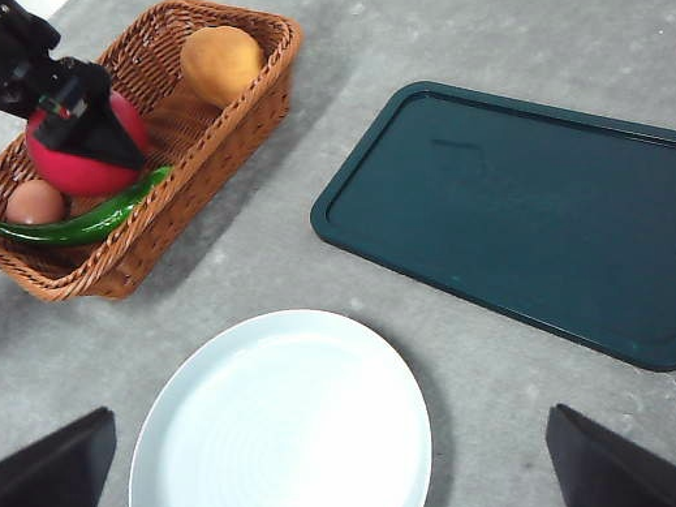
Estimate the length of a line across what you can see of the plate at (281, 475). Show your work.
Physical size ≈ 18.3 cm
Opposite edges: (134, 454), (430, 454)
Apparent size = 430 - 134 = 296 px
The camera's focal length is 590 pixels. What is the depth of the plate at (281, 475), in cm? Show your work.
Distance from the camera = focal length · physical size / apparent size = 590 · 18.3 / 296 = 36.5 cm
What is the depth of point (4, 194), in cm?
50.8
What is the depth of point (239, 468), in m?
0.356
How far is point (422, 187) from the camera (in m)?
0.426
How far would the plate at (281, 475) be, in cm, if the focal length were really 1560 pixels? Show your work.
Distance from the camera = focal length · physical size / apparent size = 1560 · 18.3 / 296 = 96.4 cm
